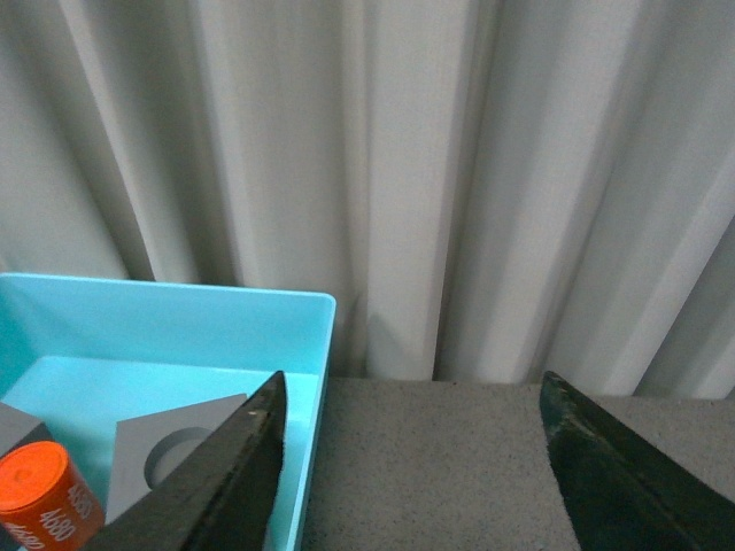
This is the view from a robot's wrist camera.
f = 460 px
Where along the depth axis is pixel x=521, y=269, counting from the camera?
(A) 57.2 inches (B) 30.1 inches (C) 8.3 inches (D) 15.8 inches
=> D
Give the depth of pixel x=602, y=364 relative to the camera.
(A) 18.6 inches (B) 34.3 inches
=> A
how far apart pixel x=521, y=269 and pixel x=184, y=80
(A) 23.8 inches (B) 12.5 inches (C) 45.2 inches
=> B
